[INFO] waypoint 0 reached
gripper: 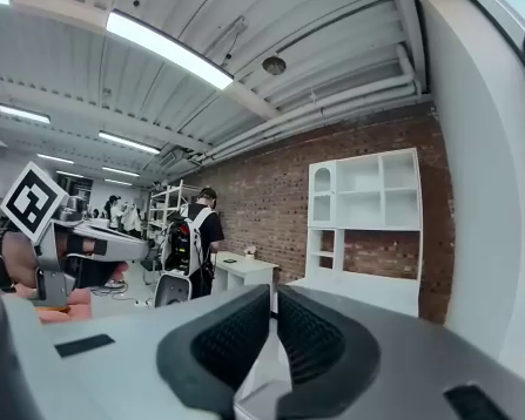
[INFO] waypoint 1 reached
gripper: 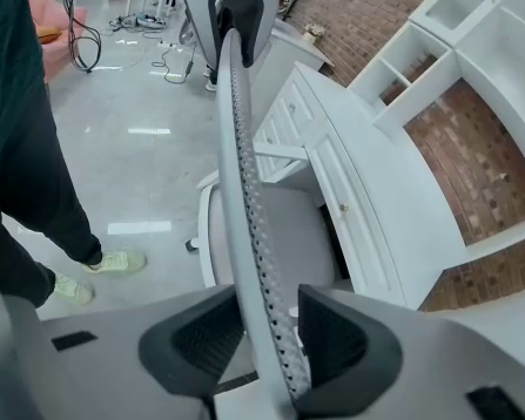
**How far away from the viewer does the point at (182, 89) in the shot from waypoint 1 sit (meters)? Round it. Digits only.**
1.3

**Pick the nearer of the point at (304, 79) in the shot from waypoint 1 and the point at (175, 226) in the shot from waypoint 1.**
point at (304, 79) in the shot from waypoint 1

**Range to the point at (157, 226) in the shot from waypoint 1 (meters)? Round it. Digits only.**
0.8

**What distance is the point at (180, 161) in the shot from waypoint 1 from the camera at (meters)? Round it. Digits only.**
1.0

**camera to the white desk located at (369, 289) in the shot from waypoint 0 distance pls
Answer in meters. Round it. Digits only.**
1.2

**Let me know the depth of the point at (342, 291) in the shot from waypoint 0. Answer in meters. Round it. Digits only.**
1.2

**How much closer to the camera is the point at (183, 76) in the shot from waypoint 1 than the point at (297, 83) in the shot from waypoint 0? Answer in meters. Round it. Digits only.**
0.4

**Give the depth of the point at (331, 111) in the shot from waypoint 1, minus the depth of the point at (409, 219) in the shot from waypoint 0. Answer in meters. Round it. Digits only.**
-0.7

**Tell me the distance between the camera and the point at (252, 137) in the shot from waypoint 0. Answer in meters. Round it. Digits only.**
2.5

